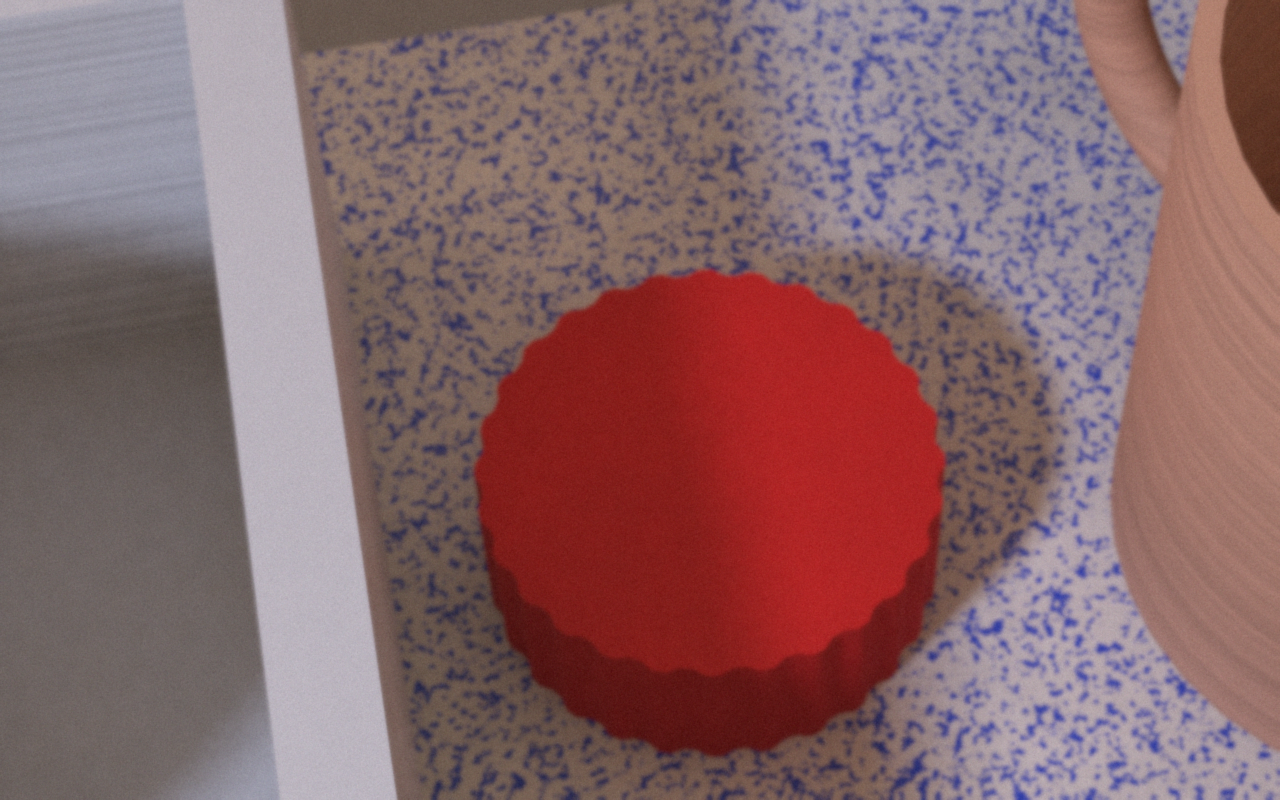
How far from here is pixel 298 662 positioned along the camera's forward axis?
0.322 metres

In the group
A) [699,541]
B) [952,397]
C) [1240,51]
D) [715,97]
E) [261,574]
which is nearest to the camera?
[261,574]

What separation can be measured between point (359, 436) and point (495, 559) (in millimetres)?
23

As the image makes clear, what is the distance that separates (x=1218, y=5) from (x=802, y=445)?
86mm

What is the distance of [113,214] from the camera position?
406 mm

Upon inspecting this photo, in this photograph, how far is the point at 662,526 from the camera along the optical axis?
0.388m

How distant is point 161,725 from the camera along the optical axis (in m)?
0.399

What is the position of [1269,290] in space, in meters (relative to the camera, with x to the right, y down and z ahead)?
(0.067, -0.012, 0.326)

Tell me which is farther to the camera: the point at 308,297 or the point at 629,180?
the point at 629,180

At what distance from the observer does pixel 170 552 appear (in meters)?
0.412

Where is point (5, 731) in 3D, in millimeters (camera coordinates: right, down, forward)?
(-82, 43, 399)

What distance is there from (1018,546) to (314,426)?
11.5 cm

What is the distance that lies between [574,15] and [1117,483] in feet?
0.376

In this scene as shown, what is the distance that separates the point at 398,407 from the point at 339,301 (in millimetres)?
36

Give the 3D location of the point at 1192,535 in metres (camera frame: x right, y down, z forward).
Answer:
(0.068, 0.017, 0.376)

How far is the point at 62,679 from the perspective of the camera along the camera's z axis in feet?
1.322

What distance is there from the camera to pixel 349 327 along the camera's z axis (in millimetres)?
418

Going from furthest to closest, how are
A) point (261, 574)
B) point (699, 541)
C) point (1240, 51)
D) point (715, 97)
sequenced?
1. point (715, 97)
2. point (699, 541)
3. point (1240, 51)
4. point (261, 574)

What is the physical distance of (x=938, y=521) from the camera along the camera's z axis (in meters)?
0.390

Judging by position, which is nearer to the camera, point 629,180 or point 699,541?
point 699,541

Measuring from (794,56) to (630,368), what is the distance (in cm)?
7.7

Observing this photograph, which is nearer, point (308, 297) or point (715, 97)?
point (308, 297)

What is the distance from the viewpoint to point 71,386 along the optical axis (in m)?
0.427
